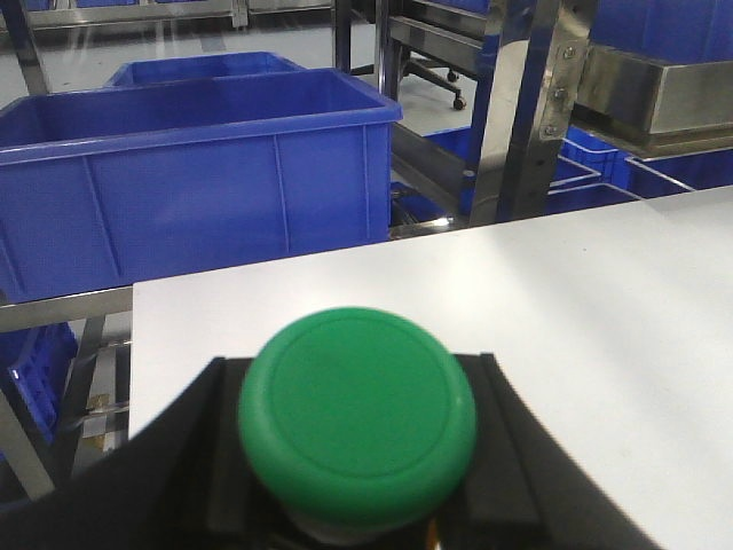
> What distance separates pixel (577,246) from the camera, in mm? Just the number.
619
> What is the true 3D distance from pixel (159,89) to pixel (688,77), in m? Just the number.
0.695
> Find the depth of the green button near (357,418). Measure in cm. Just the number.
8.5
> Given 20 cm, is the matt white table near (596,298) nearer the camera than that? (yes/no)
No
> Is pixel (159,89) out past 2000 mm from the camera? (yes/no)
No
